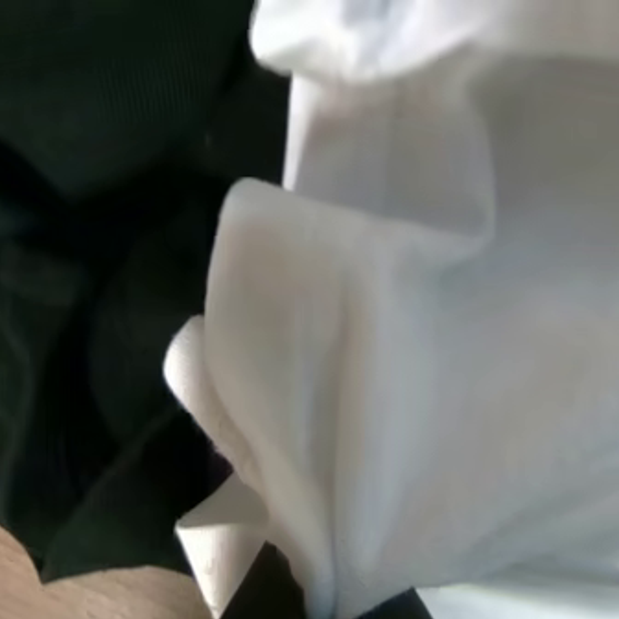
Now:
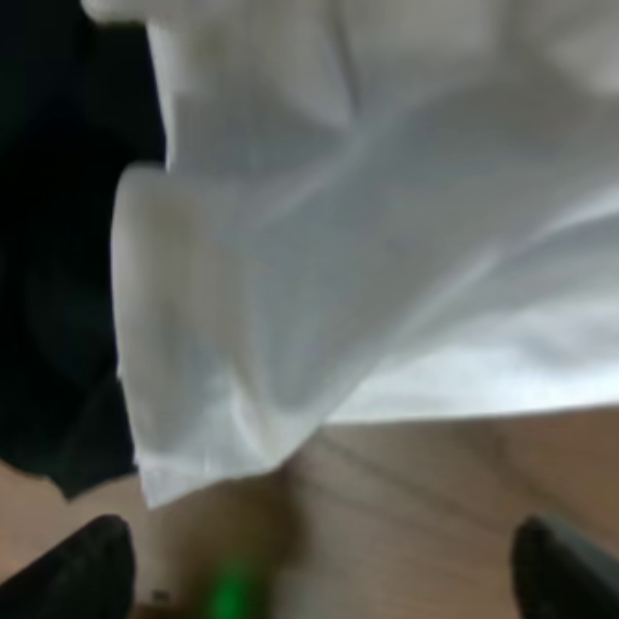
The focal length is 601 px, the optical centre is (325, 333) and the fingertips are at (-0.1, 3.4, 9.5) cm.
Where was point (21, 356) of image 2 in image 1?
[67, 405]
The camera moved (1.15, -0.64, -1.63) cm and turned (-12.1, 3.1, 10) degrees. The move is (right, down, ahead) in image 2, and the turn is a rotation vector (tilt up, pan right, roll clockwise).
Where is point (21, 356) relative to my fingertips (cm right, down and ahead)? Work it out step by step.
Same point in image 1: (67, 405)
Lens distortion: small
Corrected for the turn = (67, 405) rotated by (12.1, -3.1, -10) degrees = (36, 326)
Disparity in y = 326 - 356 = -30 px
Pixels from centre = 326 - 333 = -7 px
Depth = (focal length * move down - pixels from centre * move ahead) / disparity = (601 * (-0.64) - (-7) * (-1.63)) / (-30) = (-384.64 - 11.41) / (-30) = -396.05 / (-30) = 13.2 cm
Right of the camera = (x - centre x) * depth / focal length = (21 - 325) * 13.2 / 601 = -6.7 cm
Down from the camera = (y - centre y) * depth / focal length = (356 - 333) * 13.2 / 601 = 0.5 cm
Offset = (right, down, depth) - fingertips = (-6.7, 0.5, 13.2) - (-0.1, 3.4, 9.5) = (-6.6, -2.9, 3.7) cm
Would the fingertips close on that exact spot? no
